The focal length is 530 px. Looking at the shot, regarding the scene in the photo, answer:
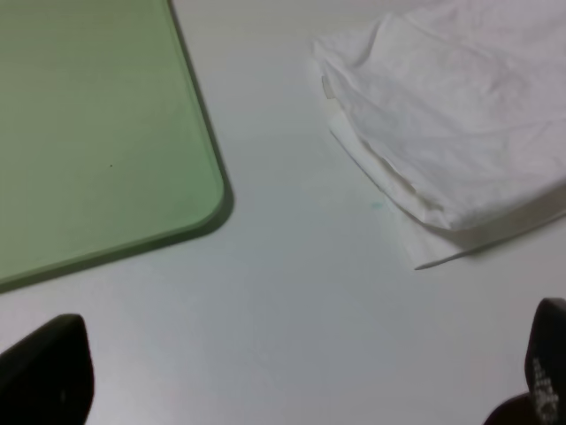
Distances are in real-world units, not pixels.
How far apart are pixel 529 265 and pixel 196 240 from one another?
0.822 ft

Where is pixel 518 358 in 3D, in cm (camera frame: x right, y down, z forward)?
(15.7, 9.6, 36.8)

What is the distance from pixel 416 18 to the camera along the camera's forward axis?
20.13 inches

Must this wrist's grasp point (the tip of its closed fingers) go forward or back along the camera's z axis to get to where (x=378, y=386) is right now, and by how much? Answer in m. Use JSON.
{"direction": "forward", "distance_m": 0.234}

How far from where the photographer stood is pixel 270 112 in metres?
0.476

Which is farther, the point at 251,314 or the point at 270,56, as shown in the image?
the point at 270,56

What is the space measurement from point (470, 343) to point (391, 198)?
0.125 metres

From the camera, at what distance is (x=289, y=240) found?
41.2cm

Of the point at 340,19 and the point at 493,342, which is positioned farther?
the point at 340,19

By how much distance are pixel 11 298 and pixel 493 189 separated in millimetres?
363

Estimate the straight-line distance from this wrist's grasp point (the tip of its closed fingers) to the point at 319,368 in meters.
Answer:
0.252

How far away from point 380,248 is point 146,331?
182 mm

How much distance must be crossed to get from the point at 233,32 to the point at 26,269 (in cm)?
28.8

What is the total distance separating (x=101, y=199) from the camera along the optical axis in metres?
0.425

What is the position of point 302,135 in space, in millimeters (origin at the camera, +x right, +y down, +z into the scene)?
(13, -69, 462)

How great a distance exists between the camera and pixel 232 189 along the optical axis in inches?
17.15

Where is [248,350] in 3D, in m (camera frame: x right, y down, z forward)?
(-0.027, 0.093, 0.371)

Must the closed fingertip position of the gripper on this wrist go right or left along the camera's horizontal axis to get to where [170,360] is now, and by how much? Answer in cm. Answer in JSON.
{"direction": "left", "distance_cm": 8.4}

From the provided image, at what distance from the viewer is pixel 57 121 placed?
1.516 feet

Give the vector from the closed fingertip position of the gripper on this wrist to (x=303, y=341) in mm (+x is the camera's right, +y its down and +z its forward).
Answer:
(8, 57, 249)

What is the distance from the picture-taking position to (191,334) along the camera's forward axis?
1.238 ft

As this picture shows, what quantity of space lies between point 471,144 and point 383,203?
0.096 m

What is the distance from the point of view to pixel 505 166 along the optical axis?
43.9 cm

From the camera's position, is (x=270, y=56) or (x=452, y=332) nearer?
(x=452, y=332)

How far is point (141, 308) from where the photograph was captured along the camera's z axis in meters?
0.387
